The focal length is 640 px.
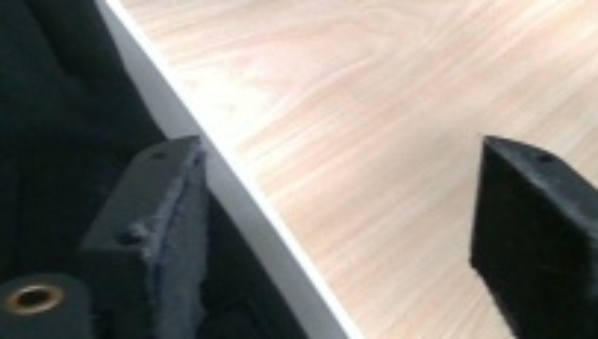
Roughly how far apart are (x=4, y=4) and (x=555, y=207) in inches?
6.25

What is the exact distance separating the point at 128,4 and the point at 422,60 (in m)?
0.19

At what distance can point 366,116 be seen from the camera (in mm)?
362

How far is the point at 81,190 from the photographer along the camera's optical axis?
0.17 meters

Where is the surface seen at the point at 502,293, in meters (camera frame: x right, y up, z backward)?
(0.030, -0.019, -0.097)

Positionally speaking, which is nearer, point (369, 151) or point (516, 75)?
point (369, 151)

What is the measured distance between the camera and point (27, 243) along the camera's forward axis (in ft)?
0.50

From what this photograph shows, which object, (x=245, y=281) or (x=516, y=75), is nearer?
(x=245, y=281)

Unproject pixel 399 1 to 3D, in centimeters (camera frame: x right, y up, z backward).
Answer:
(6.8, 11.4, -43.2)

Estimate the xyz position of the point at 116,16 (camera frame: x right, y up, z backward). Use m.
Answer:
(-0.057, 0.048, -0.197)

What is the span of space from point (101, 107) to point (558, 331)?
0.457 feet

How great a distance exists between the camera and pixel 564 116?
44.8 cm

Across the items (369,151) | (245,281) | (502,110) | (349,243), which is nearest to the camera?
(245,281)

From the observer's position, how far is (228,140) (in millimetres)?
313

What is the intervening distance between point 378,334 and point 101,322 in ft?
0.78

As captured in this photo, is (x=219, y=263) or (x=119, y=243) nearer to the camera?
(x=119, y=243)

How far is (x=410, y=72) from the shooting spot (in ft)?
1.31

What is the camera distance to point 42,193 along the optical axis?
160 mm

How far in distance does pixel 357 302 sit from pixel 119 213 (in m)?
0.23

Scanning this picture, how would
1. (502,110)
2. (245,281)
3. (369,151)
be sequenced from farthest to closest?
1. (502,110)
2. (369,151)
3. (245,281)

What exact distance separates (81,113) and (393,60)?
10.05 inches

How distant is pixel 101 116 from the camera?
0.592 feet

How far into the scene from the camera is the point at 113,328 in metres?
0.07
